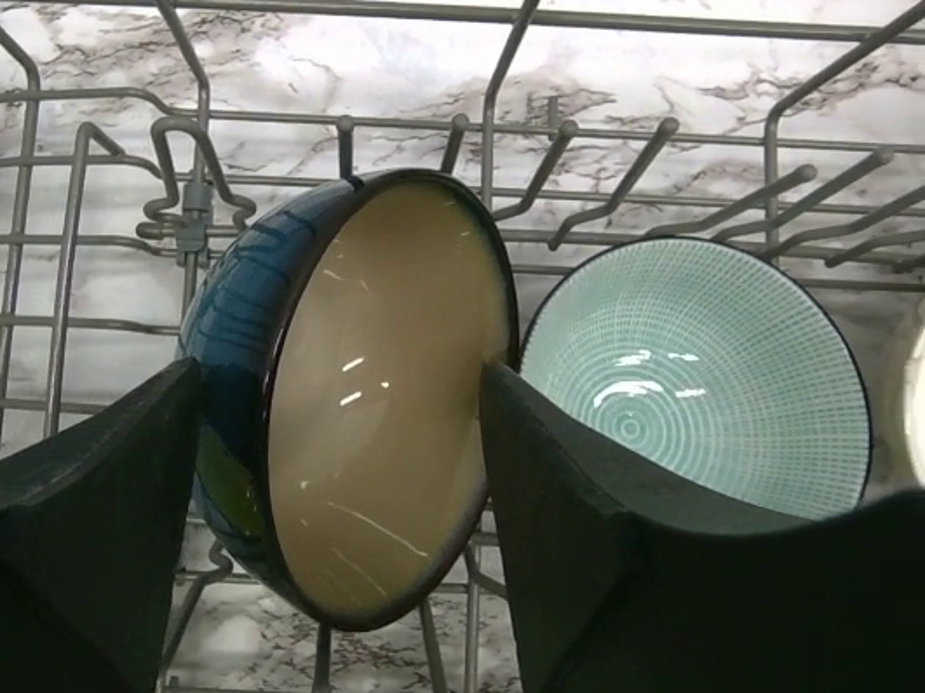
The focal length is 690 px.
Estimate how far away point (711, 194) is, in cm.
30.0
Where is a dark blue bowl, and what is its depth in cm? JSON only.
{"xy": [405, 302], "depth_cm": 20.7}
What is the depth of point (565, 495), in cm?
8.5
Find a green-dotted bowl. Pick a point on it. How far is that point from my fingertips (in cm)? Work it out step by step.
Where the fingertips would meet: pixel (342, 378), depth ≈ 14.9 cm
Green-dotted bowl: pixel (678, 345), depth ≈ 24.8 cm
Ahead = object depth - fingertip depth = 24.8 - 14.9 = 9.9 cm
Right of the fingertips ≈ 11.8 cm
Down from the fingertips ≈ 0.1 cm
Total distance = √(ahead² + right² + down²) = √(9.9² + 11.8² + 0.1²) = 15.4 cm
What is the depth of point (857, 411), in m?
0.220
